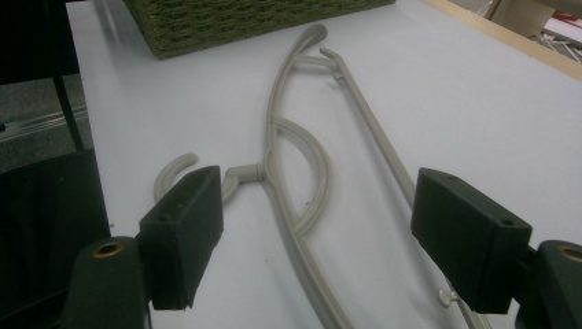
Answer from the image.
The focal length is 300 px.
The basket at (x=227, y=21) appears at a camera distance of 13.7 inches.
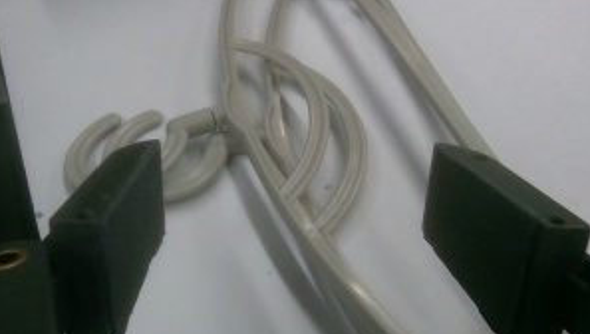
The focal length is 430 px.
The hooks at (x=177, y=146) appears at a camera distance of 8.2 inches.
